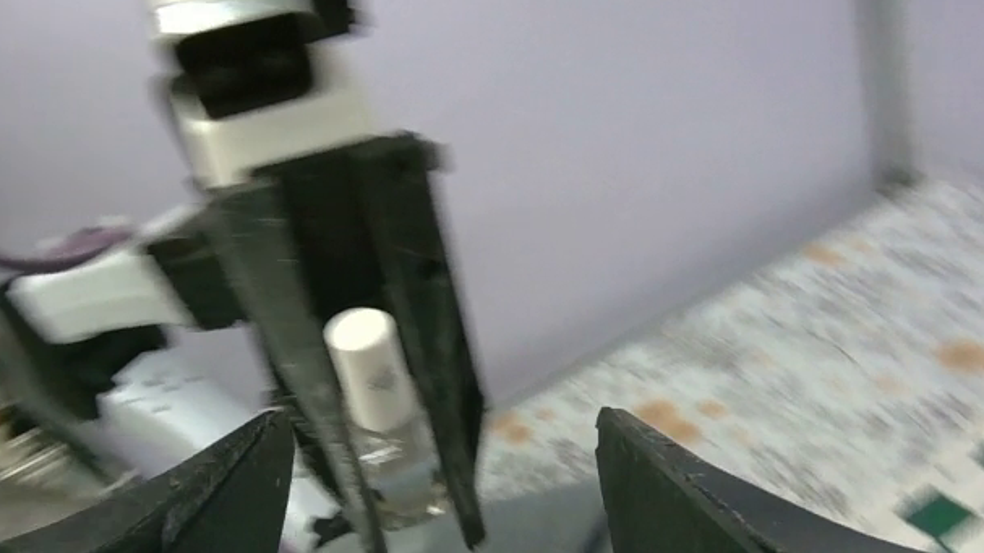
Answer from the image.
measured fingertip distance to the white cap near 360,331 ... 1.4 in
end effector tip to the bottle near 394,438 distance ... 1.7 in
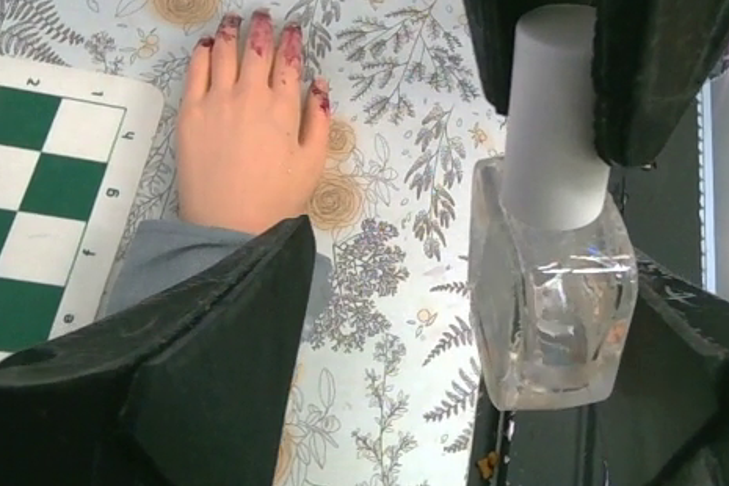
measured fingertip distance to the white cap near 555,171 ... 2.3 in
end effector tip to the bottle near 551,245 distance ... 2.0 in
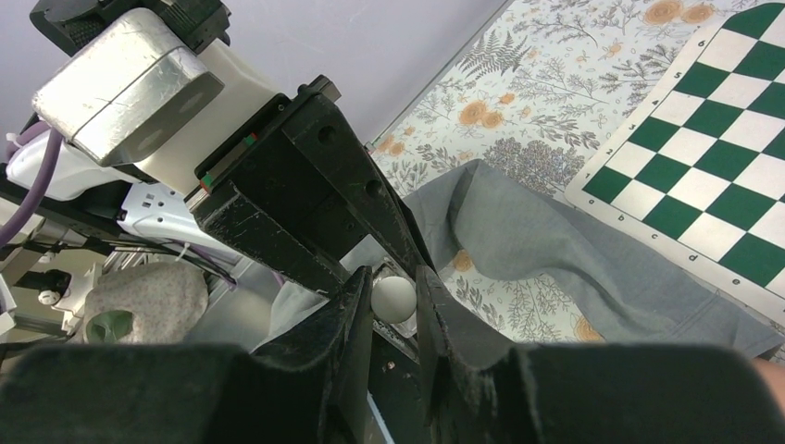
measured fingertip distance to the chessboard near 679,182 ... 15.3 in
